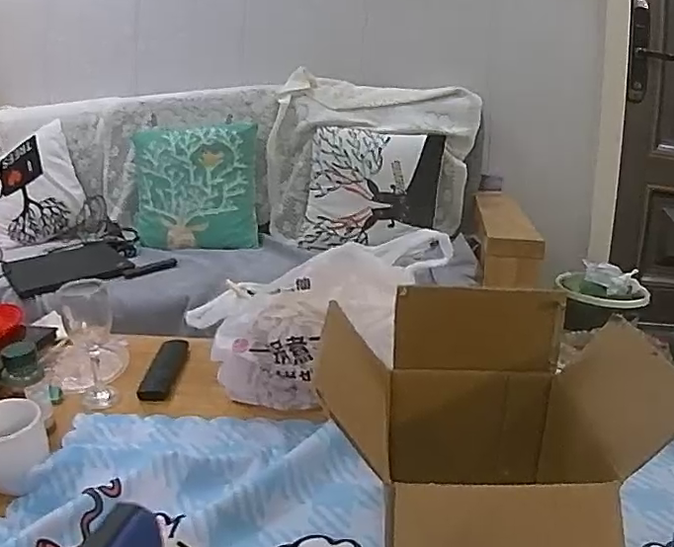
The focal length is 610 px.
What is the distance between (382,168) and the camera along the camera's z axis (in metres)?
1.72

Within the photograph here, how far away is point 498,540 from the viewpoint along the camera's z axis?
0.30 meters

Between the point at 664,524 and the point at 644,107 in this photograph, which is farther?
the point at 644,107

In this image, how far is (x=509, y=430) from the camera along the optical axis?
47.8 cm

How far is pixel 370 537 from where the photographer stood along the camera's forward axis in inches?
17.43

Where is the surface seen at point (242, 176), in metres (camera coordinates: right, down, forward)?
(-0.286, -0.293, 1.794)

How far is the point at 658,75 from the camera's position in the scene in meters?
1.90

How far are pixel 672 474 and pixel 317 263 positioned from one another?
410 mm

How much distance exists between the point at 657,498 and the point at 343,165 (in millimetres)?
1413

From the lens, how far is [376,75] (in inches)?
73.78

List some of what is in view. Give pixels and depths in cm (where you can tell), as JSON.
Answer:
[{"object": "blue cartoon tablecloth", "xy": [224, 503], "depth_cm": 45.6}, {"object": "wine glass", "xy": [91, 335]}, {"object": "white mug", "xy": [2, 448], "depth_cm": 45.4}, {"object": "open cardboard box", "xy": [501, 453], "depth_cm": 48.3}]

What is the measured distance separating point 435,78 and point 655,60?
844 millimetres

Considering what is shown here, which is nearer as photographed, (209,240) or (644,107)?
(209,240)

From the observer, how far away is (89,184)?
1.96 metres

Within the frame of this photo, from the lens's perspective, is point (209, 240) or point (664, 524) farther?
point (209, 240)

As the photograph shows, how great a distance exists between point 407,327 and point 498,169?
60.81 inches

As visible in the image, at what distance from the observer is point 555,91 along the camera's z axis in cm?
179.9

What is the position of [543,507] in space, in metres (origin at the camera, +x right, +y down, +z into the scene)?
(0.114, 0.131, 0.308)
